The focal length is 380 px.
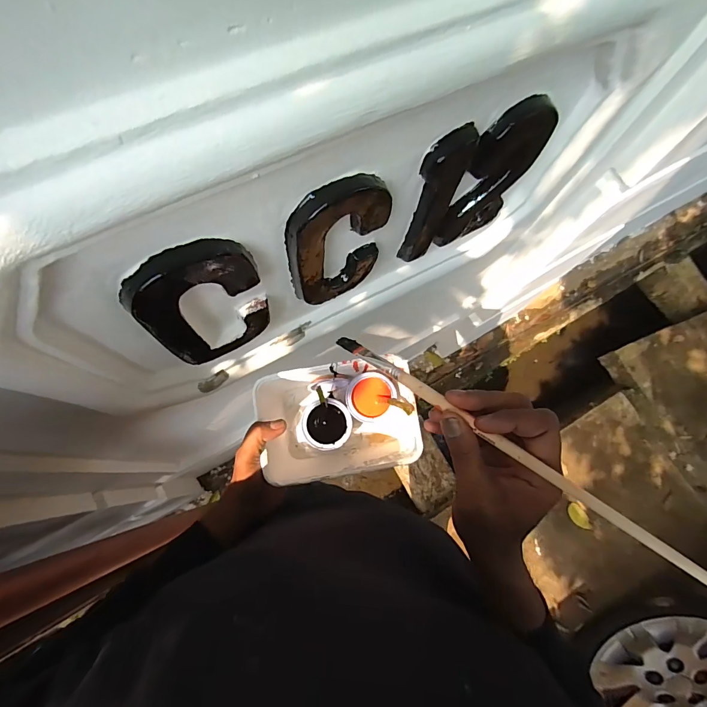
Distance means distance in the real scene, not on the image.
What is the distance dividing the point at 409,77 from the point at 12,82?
203 millimetres

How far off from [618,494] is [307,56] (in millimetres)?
1600

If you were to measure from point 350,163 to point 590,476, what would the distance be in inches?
57.00

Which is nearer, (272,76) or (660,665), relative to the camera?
(272,76)

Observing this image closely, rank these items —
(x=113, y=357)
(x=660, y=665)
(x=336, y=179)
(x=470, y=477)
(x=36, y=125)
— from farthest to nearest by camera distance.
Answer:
1. (x=660, y=665)
2. (x=113, y=357)
3. (x=336, y=179)
4. (x=470, y=477)
5. (x=36, y=125)

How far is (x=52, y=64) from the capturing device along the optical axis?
16.7 cm

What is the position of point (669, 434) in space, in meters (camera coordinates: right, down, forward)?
(1.143, 0.291, 1.373)

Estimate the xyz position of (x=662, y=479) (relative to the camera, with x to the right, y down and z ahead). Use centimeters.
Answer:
(108.9, 44.3, 133.9)

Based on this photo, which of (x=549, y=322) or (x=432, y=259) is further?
(x=549, y=322)

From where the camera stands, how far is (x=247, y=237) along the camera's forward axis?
0.33 metres

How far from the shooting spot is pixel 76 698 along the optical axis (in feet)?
0.48

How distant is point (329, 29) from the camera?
7.99 inches

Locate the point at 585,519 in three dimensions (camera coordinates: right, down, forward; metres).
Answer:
(0.790, 0.566, 1.291)

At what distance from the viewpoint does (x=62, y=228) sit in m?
0.20

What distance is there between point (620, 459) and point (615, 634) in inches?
21.52

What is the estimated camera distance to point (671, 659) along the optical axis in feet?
3.21

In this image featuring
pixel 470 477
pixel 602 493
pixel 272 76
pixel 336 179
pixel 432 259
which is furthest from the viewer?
pixel 602 493

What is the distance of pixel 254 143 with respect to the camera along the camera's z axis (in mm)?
217

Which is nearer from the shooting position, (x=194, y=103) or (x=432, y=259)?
(x=194, y=103)

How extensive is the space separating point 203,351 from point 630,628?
1450mm

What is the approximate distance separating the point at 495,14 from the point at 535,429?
27.0cm

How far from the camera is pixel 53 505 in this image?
1.971 ft

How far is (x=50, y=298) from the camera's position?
0.27m
